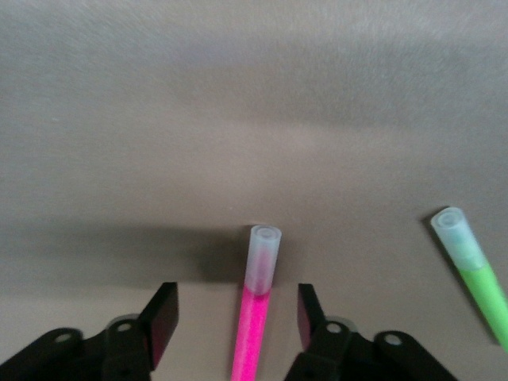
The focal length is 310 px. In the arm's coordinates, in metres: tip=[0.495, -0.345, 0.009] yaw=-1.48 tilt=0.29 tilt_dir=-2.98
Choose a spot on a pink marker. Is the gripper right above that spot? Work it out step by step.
Pink marker: at (252, 334)
Where the gripper would land: (237, 295)
Error right in the picture: about 0.008 m
Error up in the picture: about -0.024 m
Picture right, in the arm's axes = (cos(yaw), sin(yaw)) = (cos(-1.48), sin(-1.48)) = (0.091, -0.996)
Picture up, in the arm's axes = (-sin(yaw), cos(yaw)) = (0.996, 0.091)
Move = error right * picture right + error up * picture up = 0.008 * (0.091, -0.996) + (-0.024) * (0.996, 0.091) = (-0.023, -0.010) m
Target = tip + move = (0.495, -0.345) + (-0.023, -0.010) = (0.472, -0.355) m
Length of the move = sqrt((-0.023)^2 + (-0.010)^2) = 0.025 m
Lined up (within 0.02 m)? 0.025 >= 0.02, so no
